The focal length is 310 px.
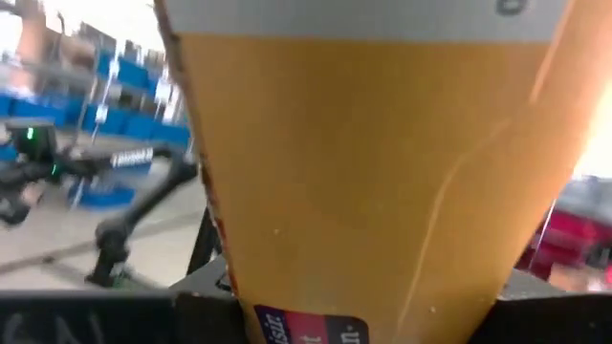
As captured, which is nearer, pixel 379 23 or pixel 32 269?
pixel 379 23

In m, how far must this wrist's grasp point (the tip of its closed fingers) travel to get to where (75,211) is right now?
3.855

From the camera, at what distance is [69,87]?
3.184 metres

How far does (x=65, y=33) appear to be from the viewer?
10.162 feet

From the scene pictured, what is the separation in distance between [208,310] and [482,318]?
0.049 m

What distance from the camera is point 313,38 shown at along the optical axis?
0.037 meters

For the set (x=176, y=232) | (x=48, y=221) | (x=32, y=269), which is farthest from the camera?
(x=176, y=232)

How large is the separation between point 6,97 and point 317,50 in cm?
370.1

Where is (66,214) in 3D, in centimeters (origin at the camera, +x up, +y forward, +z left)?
(-39.8, 298.9, 235.8)

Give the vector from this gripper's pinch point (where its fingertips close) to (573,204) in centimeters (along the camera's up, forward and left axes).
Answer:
(-37.3, 385.2, -345.8)

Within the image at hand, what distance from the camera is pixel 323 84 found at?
1.54 inches

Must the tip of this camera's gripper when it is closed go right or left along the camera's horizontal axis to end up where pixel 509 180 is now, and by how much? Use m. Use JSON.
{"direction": "right", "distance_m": 0.018}

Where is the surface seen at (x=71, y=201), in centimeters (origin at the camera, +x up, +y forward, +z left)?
(-29.2, 326.5, 252.4)

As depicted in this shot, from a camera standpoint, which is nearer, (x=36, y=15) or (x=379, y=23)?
(x=379, y=23)

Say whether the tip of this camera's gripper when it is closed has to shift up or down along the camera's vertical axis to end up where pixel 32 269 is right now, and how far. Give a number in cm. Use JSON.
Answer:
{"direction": "down", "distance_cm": 63.0}

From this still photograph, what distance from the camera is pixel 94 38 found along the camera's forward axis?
326.1 cm

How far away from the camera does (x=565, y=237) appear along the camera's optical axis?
356.6 cm

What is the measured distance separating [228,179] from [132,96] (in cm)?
417.3

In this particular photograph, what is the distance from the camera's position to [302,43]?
0.122 ft

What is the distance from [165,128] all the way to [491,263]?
171.57 inches

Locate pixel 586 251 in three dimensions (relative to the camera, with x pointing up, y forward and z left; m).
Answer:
(-0.894, 3.498, -3.215)

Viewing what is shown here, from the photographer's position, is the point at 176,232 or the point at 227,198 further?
the point at 176,232

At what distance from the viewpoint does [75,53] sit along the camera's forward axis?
3180mm

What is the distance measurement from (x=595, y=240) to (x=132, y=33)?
5806mm

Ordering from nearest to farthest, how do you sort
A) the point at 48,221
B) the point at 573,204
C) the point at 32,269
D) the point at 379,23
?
1. the point at 379,23
2. the point at 32,269
3. the point at 48,221
4. the point at 573,204

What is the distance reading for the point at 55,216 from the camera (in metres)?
2.876

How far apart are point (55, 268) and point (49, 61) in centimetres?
217.1
